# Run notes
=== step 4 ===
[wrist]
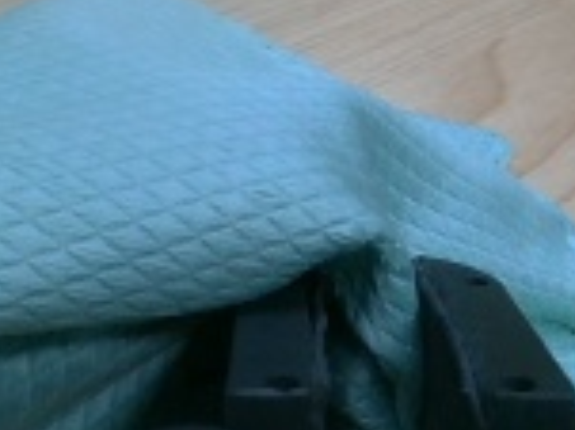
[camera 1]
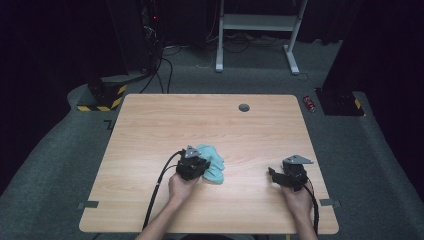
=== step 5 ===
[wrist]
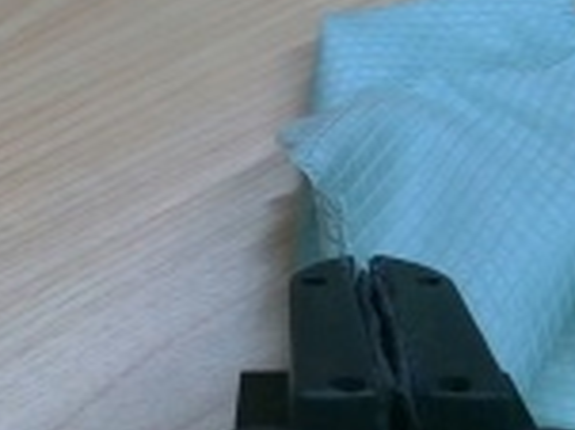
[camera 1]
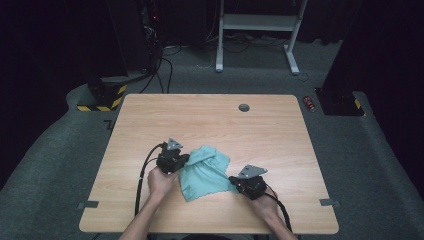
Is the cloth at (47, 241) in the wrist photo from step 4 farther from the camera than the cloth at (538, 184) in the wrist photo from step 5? no
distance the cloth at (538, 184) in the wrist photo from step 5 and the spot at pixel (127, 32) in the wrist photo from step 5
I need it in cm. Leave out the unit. 9.4
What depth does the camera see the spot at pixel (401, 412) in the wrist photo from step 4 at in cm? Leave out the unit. 9.3
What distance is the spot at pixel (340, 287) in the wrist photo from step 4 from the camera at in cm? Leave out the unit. 9.7
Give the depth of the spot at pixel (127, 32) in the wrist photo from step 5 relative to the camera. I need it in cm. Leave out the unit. 18.5
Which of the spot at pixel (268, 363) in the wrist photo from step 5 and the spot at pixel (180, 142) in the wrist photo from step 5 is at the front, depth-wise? spot at pixel (268, 363) in the wrist photo from step 5
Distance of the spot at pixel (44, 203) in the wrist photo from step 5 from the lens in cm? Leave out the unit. 16.0
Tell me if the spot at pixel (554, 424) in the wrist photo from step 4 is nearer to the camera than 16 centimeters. yes
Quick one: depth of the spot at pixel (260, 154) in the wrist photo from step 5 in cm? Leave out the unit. 17.0
